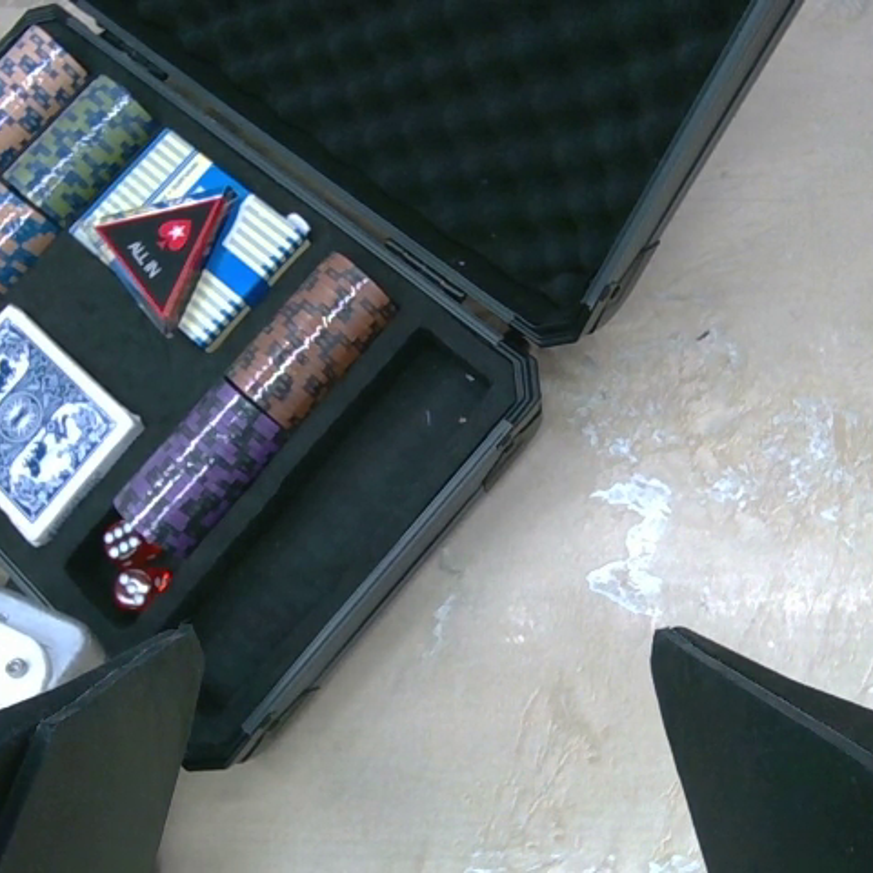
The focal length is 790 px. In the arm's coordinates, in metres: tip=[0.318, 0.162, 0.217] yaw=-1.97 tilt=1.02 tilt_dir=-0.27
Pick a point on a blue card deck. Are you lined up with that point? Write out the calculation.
Blue card deck: at (19, 413)
Going straight down, the gripper lands at: (524, 653)
Error right in the picture ~ -0.208 m
Error up in the picture ~ 0.101 m
Picture right, in the arm's axes = (cos(yaw), sin(yaw)) = (cos(-1.97), sin(-1.97)) = (-0.389, -0.921)
Picture up, in the arm's axes = (-sin(yaw), cos(yaw)) = (0.921, -0.389)
Move = error right * picture right + error up * picture up = -0.208 * (-0.389, -0.921) + 0.101 * (0.921, -0.389) = (0.174, 0.152) m
Target = tip + move = (0.318, 0.162) + (0.174, 0.152) = (0.492, 0.314) m
Distance to move = sqrt(0.174**2 + 0.152**2) = 0.231 m
Lined up (within 0.02 m)? 0.231 >= 0.02, so no
